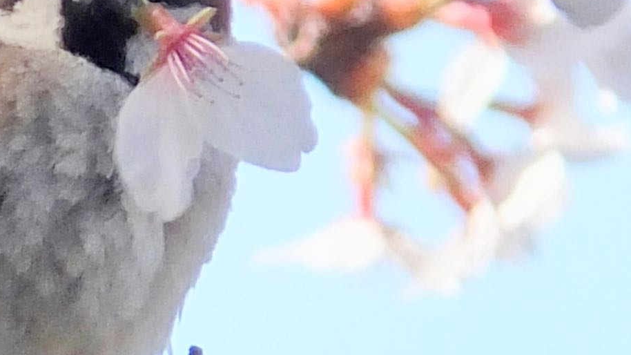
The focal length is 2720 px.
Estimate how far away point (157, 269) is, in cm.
43.3
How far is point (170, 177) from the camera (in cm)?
30.8
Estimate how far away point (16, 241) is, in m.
0.422
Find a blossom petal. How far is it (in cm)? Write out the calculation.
Location: (159, 146)
Edge pixels: (154, 72), (166, 221)
Apparent span = √((166 − 154)² + (221 − 72)²) = 149 px
Real span ≈ 1.7 cm
Depth = focal length × real span / apparent span = 2720 × 1.7 / 149 = 31.0 cm
